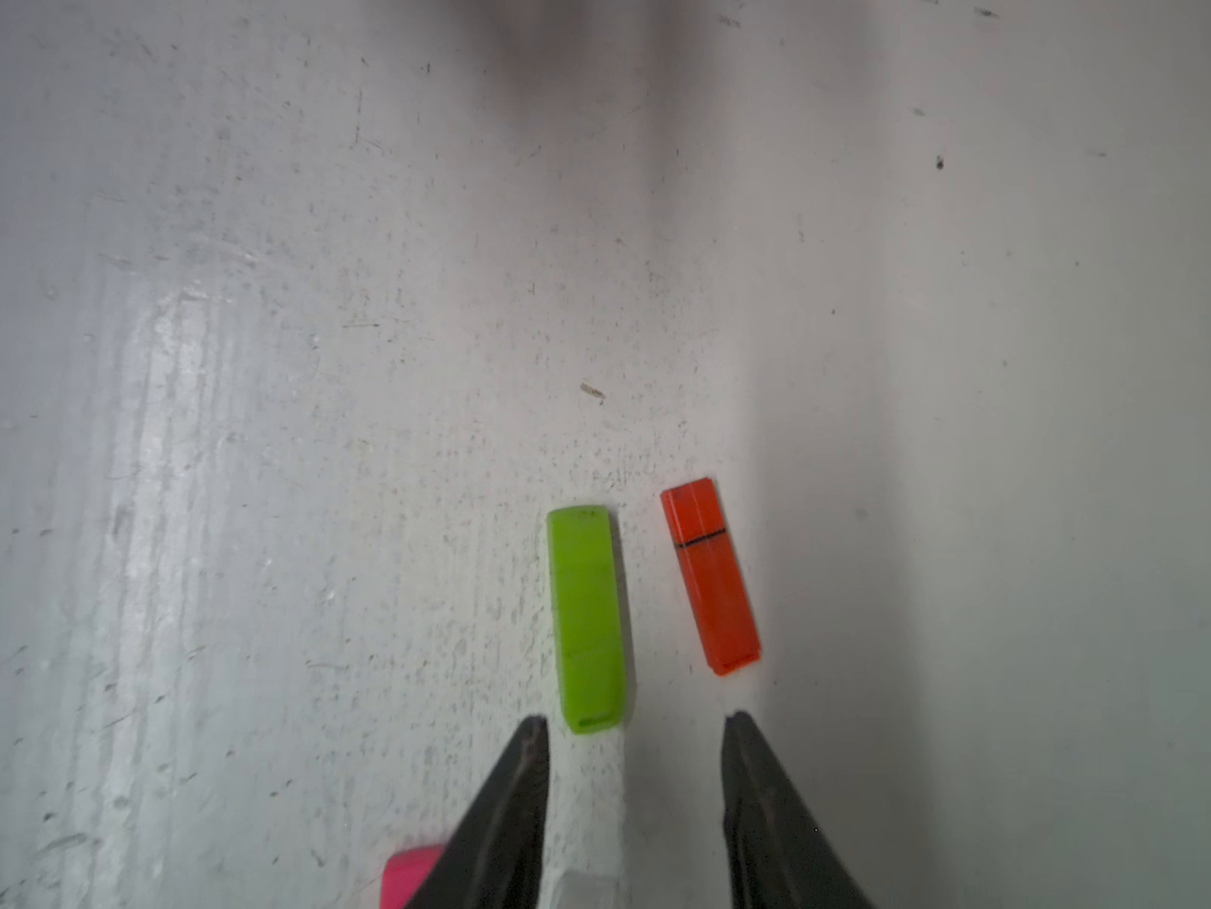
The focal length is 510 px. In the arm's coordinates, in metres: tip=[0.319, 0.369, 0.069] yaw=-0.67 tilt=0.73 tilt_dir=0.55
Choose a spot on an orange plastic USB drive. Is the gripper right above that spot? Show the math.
Orange plastic USB drive: pixel (709, 579)
Going straight down, the gripper lands at: (586, 684)
Offset right in the image ≈ 0.037 m
Offset up in the image ≈ 0.027 m
Image right, in the arm's axes = (cos(yaw), sin(yaw)) = (cos(-0.67), sin(-0.67)) = (0.784, -0.621)
Image up, in the arm's axes = (-sin(yaw), cos(yaw)) = (0.621, 0.784)
Move = offset right × image right + offset up × image up = 0.037 × (0.784, -0.621) + 0.027 × (0.621, 0.784) = (0.046, -0.002) m
New position = tip + move = (0.319, 0.369) + (0.046, -0.002) = (0.365, 0.367) m
Distance to move = √(0.046² + (-0.002)²) = 0.046 m
Lined up (within 0.02 m)? 0.046 ≥ 0.02, so no
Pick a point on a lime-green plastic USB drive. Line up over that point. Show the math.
Lime-green plastic USB drive: pixel (589, 622)
Going straight down, the gripper lands at: (586, 684)
Offset right in the image ≈ 0.000 m
Offset up in the image ≈ 0.016 m
Image right, in the arm's axes = (cos(yaw), sin(yaw)) = (cos(-0.67), sin(-0.67)) = (0.784, -0.621)
Image up, in the arm's axes = (-sin(yaw), cos(yaw)) = (0.621, 0.784)
Move = offset right × image right + offset up × image up = 0.000 × (0.784, -0.621) + 0.016 × (0.621, 0.784) = (0.010, 0.013) m
New position = tip + move = (0.319, 0.369) + (0.010, 0.013) = (0.329, 0.382) m
Distance to move = √(0.010² + 0.013²) = 0.016 m
Already lined up (within 0.02 m)? 0.016 < 0.02, so yes
